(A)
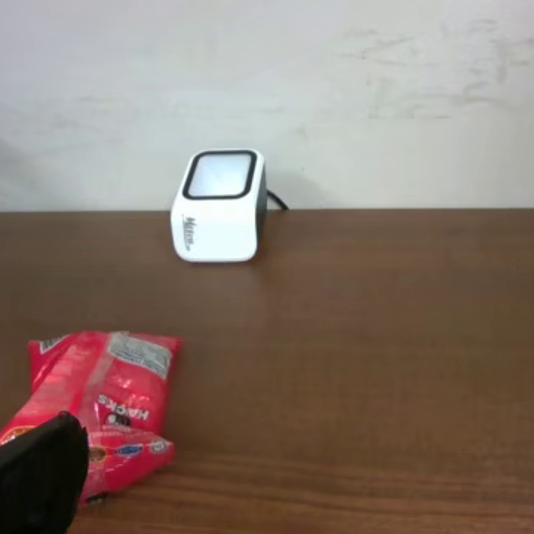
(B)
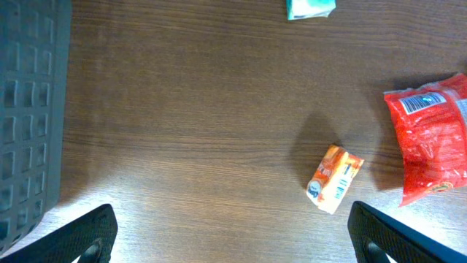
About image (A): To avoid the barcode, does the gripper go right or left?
right
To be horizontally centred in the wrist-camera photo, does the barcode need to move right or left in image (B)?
left
